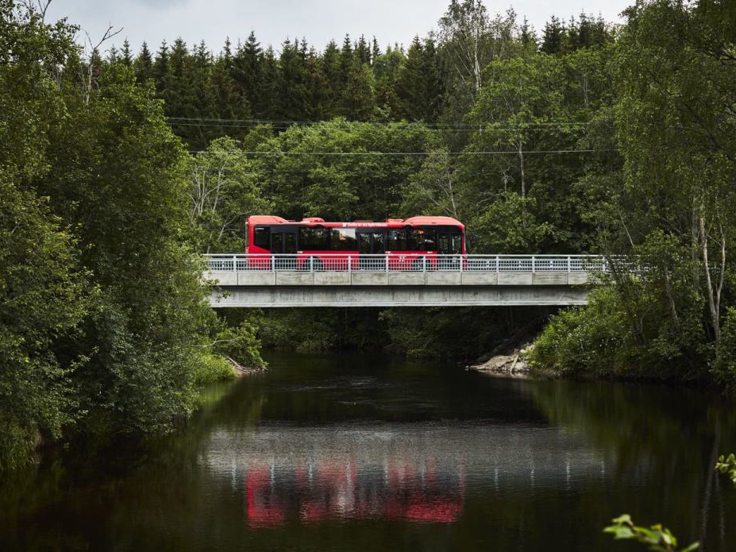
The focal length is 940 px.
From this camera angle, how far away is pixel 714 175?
73.1ft

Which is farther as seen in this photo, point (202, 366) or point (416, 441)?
point (202, 366)

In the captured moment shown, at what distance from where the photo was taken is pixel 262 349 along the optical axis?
208ft

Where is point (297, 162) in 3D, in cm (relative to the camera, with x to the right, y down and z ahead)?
(-511, -822, 6843)

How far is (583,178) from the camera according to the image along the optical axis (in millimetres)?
50476

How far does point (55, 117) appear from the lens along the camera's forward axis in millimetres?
22695

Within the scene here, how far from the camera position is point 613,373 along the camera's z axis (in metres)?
41.7

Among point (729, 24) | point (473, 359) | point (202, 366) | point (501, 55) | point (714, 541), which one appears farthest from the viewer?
point (501, 55)

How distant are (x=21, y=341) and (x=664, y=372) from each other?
2850cm

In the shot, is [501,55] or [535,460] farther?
[501,55]

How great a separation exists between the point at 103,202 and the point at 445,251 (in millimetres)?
27995

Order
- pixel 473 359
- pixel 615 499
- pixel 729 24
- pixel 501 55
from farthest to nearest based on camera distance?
pixel 501 55 → pixel 473 359 → pixel 729 24 → pixel 615 499

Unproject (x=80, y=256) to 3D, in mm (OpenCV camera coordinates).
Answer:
(-7436, -512, 24498)

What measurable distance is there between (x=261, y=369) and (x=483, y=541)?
104 ft

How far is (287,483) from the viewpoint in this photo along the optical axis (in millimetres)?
21080

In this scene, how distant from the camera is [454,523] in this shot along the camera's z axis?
57.4 feet

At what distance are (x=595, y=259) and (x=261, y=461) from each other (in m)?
23.3

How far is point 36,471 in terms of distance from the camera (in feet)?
72.2

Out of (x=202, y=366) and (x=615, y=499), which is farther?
(x=202, y=366)

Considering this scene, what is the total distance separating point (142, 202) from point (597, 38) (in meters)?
53.3

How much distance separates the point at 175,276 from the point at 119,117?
17.3ft

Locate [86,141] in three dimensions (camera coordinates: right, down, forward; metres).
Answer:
(-7.03, -3.35, 23.73)

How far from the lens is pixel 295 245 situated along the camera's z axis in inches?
1984
